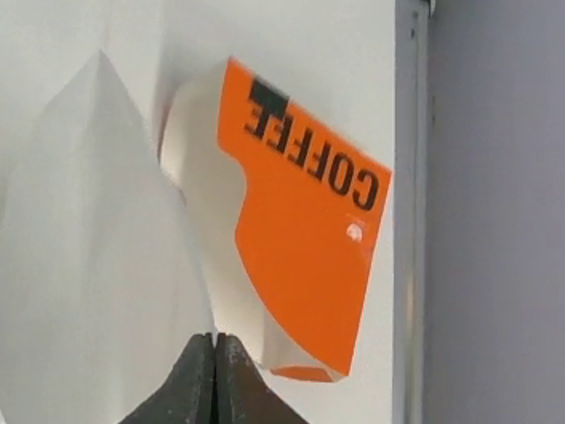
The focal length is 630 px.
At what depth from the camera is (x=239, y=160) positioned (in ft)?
1.024

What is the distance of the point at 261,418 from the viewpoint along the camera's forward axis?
9.0cm

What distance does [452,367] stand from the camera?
0.490 m

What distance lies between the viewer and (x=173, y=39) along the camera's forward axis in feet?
1.226

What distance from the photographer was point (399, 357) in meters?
0.458

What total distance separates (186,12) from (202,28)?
0.013m

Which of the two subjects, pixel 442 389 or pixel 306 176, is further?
pixel 442 389

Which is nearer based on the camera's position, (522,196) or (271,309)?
(271,309)

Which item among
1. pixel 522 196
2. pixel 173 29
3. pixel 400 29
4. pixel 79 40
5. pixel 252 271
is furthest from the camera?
pixel 400 29

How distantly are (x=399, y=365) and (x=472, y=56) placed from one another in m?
0.259

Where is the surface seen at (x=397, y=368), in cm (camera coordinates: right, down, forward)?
(8.3, 11.4, 45.2)

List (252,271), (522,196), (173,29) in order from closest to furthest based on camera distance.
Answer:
(252,271) < (173,29) < (522,196)

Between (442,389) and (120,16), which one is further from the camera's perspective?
(442,389)

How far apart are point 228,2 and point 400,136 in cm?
17.7

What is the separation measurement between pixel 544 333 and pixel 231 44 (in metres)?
0.285

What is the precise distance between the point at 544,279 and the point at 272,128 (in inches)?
9.33

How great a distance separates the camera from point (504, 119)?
0.501 metres

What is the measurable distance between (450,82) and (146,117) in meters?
0.295

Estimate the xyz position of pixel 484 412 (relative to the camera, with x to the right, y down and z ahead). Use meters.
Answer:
(0.147, 0.147, 0.460)

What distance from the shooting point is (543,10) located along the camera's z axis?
49.4 centimetres

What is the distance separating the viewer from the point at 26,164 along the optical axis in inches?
12.05

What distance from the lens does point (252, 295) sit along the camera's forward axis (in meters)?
0.313

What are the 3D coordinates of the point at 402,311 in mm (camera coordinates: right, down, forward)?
(88, 74, 470)
